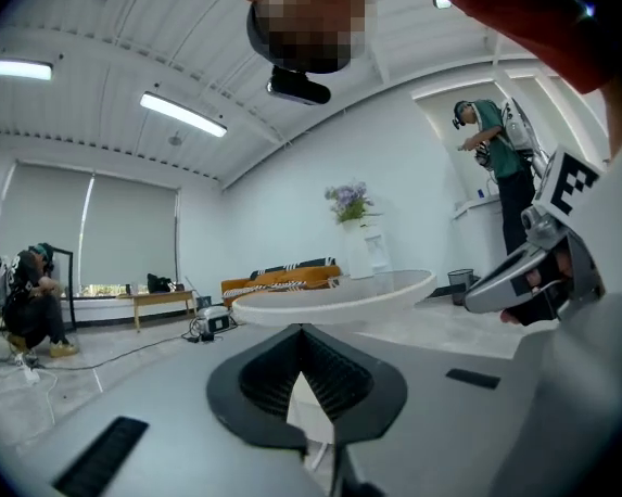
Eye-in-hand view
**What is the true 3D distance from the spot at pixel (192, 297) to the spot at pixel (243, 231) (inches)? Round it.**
Close to 61 inches.

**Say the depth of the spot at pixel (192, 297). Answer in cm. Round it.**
Maybe 198 centimetres.

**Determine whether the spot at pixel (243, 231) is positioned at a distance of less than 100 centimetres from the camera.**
no

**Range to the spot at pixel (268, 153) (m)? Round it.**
I'd say 2.59 metres.

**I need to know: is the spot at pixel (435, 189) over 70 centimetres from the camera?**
yes

